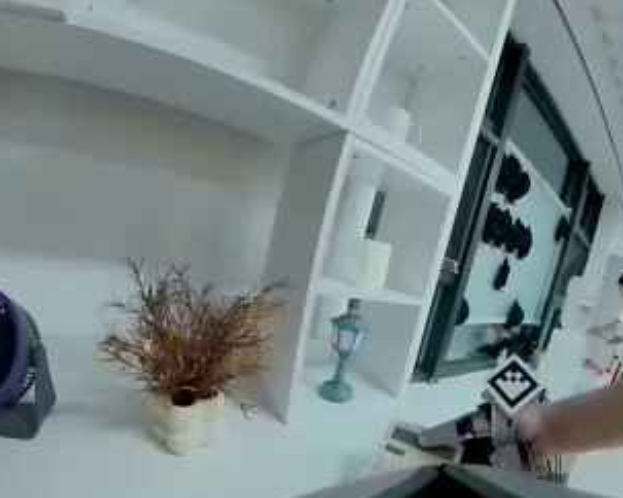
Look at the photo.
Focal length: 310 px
Estimate how far the spot at (280, 262) lies from the spot at (216, 427) in the physical scene. Answer in centimetres. 31.4
Estimate how far the spot at (547, 254) lies from the spot at (360, 130) in the physical scene. Answer in centimetres. 278.9
Estimate how far the spot at (521, 276) lies from the spot at (342, 40) in the physical scene. Answer in centimetres. 235.8
The spot at (280, 262) nearer to the lens than the spot at (360, 130)? Yes or no? no
Let me know the depth of the spot at (342, 40). Answer in centimetres. 58.5
Given the spot at (216, 427) and the spot at (547, 254), return the one closer to the camera. spot at (216, 427)
Estimate depth: the spot at (216, 326). Answer in centimetres. 41.0
